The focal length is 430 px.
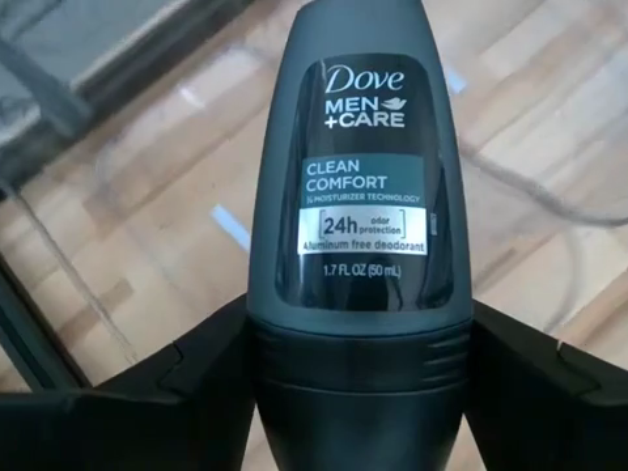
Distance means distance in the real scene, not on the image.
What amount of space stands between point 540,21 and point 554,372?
0.30 meters

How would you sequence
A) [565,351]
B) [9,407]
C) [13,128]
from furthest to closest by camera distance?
[13,128] > [565,351] > [9,407]

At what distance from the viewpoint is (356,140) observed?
81 mm

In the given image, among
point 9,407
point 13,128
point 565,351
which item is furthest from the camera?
point 13,128

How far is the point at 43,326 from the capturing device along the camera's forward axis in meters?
0.27

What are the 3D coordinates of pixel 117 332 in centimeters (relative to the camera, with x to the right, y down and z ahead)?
(-12.5, 6.2, 26.8)

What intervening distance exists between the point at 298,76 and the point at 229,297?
0.20 meters

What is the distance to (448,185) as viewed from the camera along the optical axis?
8.3 cm

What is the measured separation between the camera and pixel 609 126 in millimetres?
269

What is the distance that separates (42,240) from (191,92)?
5.52 inches

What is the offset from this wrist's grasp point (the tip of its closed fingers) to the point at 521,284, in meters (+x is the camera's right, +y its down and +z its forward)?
(0.116, 0.010, 0.148)

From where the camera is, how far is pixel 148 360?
6.9 cm

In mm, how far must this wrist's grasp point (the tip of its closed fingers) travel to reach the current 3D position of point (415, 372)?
35

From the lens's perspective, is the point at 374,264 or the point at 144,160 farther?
the point at 144,160

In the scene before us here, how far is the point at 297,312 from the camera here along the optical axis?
0.08 m

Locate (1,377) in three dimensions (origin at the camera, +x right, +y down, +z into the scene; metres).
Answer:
(-0.198, 0.090, 0.266)

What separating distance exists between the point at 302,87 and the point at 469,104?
22.4 cm

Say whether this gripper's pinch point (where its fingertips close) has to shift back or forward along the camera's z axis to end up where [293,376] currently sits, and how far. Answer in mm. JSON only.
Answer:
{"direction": "back", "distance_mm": 30}

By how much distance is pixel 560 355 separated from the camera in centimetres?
7.0

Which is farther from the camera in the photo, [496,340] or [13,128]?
[13,128]

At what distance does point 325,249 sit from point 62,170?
0.27 m

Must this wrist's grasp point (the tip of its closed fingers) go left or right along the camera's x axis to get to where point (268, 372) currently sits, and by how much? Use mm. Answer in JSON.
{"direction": "left", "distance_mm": 20}

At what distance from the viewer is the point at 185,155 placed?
28.3cm

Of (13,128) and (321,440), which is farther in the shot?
(13,128)

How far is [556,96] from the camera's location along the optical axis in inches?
10.78

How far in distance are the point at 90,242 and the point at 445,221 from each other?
0.26 meters

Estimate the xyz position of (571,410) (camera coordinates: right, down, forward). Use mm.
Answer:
(36, 25, 59)
